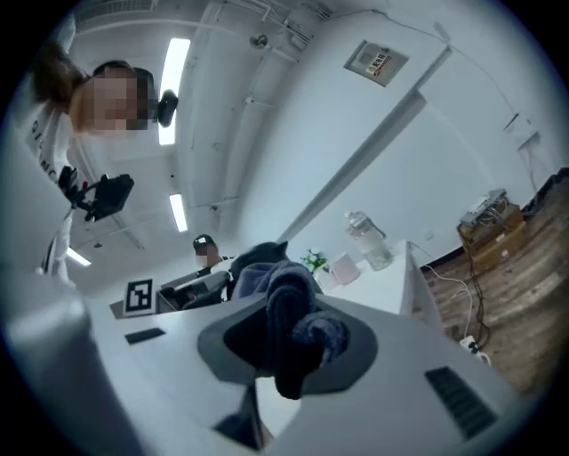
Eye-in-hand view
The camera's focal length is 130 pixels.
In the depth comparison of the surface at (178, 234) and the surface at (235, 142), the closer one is the surface at (235, 142).
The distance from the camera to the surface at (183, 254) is 3.28 m.
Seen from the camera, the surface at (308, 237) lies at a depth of 2.17 m.
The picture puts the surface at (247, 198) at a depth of 2.95 m.
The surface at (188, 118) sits 1.38 m from the camera.
